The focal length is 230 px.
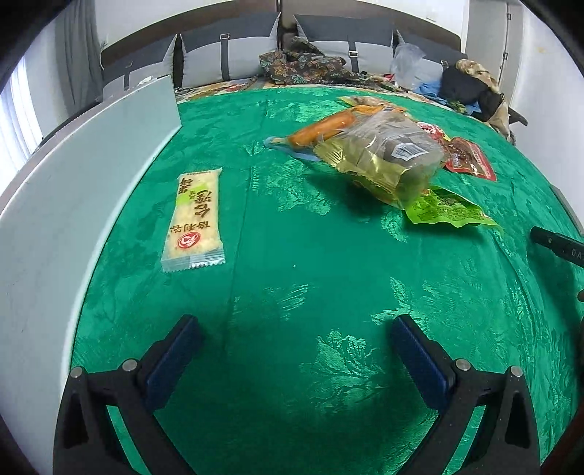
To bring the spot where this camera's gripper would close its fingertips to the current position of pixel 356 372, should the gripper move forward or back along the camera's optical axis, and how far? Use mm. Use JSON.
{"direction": "back", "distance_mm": 32}

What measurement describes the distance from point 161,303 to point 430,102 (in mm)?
1231

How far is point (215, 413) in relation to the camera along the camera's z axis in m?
0.09

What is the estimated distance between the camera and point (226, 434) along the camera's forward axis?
0.08 meters

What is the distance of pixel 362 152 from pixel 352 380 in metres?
0.14

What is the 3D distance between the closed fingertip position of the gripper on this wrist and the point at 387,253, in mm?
71

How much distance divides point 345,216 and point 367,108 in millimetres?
192

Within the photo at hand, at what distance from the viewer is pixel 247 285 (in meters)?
0.13

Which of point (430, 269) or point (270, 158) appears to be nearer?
point (430, 269)

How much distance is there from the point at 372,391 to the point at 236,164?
220mm

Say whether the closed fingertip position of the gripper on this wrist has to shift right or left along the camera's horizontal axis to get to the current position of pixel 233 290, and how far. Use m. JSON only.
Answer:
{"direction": "left", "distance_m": 0.036}

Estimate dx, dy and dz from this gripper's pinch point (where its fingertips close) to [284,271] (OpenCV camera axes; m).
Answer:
(-0.006, -0.023, 0.005)

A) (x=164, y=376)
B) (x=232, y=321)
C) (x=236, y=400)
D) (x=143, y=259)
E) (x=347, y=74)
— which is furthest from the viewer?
(x=347, y=74)

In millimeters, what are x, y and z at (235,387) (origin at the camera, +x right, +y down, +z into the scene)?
(-30, 67, 95)

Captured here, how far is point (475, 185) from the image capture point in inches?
7.92

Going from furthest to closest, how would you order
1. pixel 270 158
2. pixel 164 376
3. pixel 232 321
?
pixel 270 158, pixel 232 321, pixel 164 376

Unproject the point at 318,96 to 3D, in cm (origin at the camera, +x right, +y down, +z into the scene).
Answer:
(4.7, -31.0, 37.6)

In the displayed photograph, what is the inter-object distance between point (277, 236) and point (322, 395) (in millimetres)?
102

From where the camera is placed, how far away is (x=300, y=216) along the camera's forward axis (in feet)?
0.53

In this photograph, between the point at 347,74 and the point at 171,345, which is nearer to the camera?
the point at 171,345

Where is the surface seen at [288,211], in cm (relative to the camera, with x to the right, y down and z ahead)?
(-0.5, -2.9, 16.6)

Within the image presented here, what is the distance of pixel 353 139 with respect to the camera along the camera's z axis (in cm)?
14.3

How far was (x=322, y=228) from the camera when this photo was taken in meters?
0.15

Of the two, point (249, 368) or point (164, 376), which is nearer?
point (164, 376)

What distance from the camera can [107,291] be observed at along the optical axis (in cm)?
12.4

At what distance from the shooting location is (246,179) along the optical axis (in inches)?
7.60

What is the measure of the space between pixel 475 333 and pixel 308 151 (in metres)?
0.22
